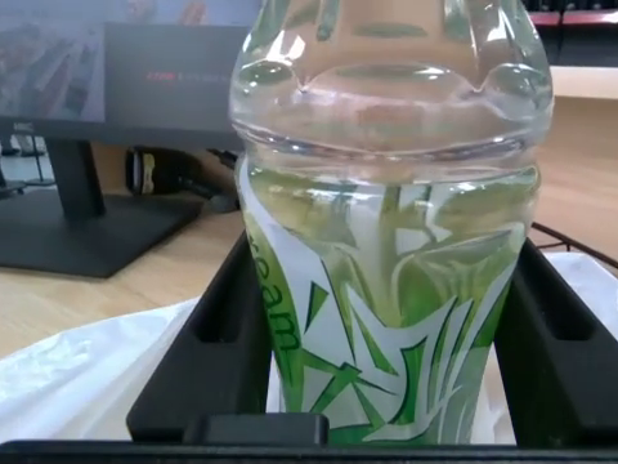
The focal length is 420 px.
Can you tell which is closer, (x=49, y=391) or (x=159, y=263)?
(x=49, y=391)

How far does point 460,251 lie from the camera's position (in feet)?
0.248

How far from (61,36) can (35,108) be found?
6.8cm

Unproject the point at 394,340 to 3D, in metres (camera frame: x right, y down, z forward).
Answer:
(0.017, 0.021, 0.082)

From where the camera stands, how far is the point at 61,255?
1.273ft

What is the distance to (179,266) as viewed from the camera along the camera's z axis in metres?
0.386

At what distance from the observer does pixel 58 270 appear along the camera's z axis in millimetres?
368

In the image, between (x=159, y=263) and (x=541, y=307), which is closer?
(x=541, y=307)

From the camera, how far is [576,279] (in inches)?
6.95

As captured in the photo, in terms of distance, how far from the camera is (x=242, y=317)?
0.297 ft

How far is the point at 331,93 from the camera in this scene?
0.075 meters

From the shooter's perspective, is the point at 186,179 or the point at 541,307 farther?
the point at 186,179

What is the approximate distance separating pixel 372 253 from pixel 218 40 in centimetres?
32.9

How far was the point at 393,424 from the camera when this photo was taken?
9.1 cm

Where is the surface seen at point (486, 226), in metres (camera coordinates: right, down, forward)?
(0.033, -0.001, 0.076)

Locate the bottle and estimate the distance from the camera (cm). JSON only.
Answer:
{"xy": [388, 258], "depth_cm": 7.5}

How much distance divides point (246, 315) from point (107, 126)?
1.166ft

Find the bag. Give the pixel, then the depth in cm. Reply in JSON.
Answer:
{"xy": [54, 374], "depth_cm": 13.2}

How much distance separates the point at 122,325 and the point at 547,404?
0.129 meters
